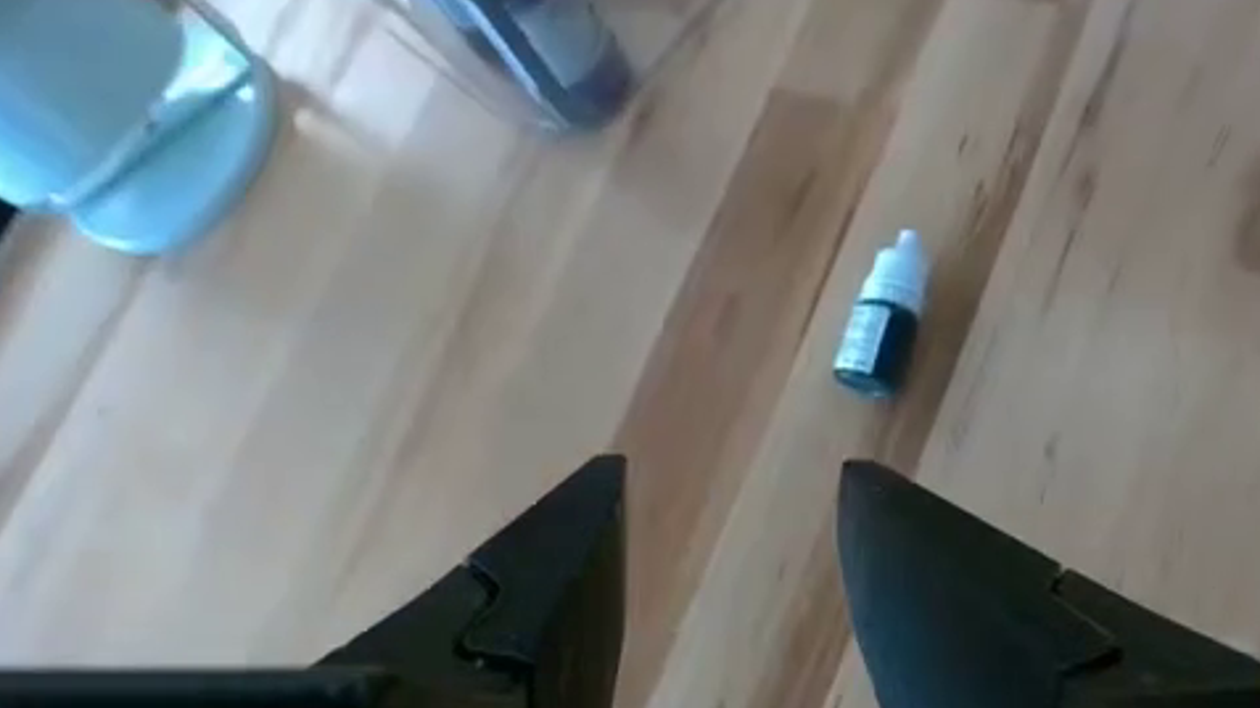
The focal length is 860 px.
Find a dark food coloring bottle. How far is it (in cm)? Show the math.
Position in the image: (870, 360)
Edge pixels: (861, 392), (913, 234)
Size in the image = sqrt((913 - 861)**2 + (392 - 234)**2) = 166 px
Real size ~ 4.9 cm
Depth = focal length * real size / size in the image = 860 * 4.9 / 166 = 25.4 cm
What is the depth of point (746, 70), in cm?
29.9
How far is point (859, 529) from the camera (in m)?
0.097
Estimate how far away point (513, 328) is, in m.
0.293
